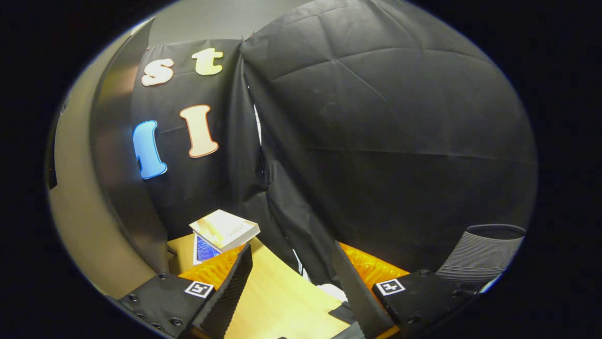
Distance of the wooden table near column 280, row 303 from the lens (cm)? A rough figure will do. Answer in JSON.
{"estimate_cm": 28}

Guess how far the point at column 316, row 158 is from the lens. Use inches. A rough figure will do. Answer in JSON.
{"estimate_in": 26}

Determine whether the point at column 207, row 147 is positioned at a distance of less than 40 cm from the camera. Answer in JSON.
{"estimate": false}

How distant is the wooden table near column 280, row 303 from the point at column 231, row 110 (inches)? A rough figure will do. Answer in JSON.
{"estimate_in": 41}

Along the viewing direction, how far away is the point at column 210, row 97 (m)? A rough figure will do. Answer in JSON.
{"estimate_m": 0.75}

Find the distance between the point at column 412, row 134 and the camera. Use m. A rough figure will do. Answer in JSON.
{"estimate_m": 0.38}

